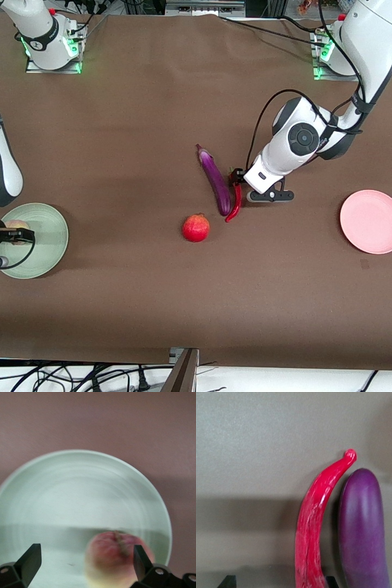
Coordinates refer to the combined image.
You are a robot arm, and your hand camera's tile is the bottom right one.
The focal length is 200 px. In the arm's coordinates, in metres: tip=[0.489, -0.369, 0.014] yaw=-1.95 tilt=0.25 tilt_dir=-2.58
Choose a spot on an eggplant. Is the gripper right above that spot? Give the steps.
Eggplant: at (363, 539)
Going straight down, the gripper lands at: (277, 572)
Error right in the picture: about 0.067 m
Error up in the picture: about 0.039 m
Picture right, in the arm's axes = (cos(yaw), sin(yaw)) = (cos(-1.95), sin(-1.95)) = (-0.370, -0.929)
Picture up, in the arm's axes = (-sin(yaw), cos(yaw)) = (0.929, -0.370)
Move = error right * picture right + error up * picture up = 0.067 * (-0.370, -0.929) + 0.039 * (0.929, -0.370) = (0.011, -0.077) m
Goal = tip + move = (0.489, -0.369) + (0.011, -0.077) = (0.500, -0.446) m
Length of the move = sqrt(0.011^2 + (-0.077)^2) = 0.078 m
Lined up (within 0.02 m)? 0.078 >= 0.02, so no
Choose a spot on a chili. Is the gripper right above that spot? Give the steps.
Chili: at (314, 539)
Going straight down, the gripper lands at: (277, 572)
Error right in the picture: about 0.031 m
Error up in the picture: about 0.037 m
Picture right, in the arm's axes = (cos(yaw), sin(yaw)) = (cos(-1.95), sin(-1.95)) = (-0.370, -0.929)
Picture up, in the arm's axes = (-sin(yaw), cos(yaw)) = (0.929, -0.370)
Move = error right * picture right + error up * picture up = 0.031 * (-0.370, -0.929) + 0.037 * (0.929, -0.370) = (0.023, -0.042) m
Goal = tip + move = (0.489, -0.369) + (0.023, -0.042) = (0.512, -0.411) m
Length of the move = sqrt(0.023^2 + (-0.042)^2) = 0.048 m
Lined up (within 0.02 m)? 0.048 >= 0.02, so no
